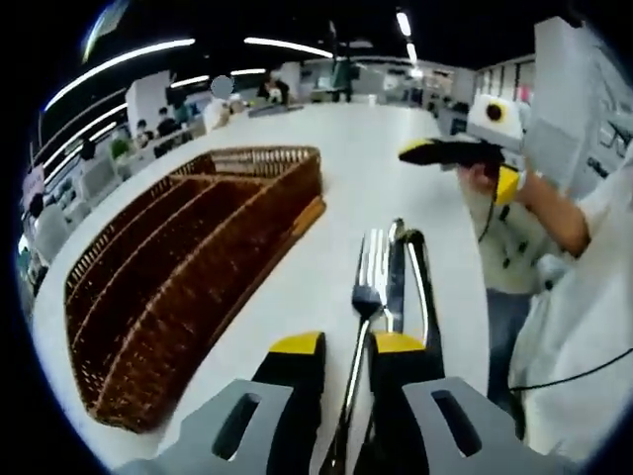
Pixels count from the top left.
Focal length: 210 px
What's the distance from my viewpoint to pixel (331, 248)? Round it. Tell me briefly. Around 7 inches.
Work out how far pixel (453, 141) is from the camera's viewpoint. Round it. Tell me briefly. The camera is 8 inches from pixel (453, 141).
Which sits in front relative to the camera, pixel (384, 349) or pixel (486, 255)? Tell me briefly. Closer: pixel (384, 349)
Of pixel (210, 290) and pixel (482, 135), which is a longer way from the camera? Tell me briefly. Farther: pixel (482, 135)
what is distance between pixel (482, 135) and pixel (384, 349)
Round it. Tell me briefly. Roughly 10 inches.
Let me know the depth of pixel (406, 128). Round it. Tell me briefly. The depth is 24 inches.
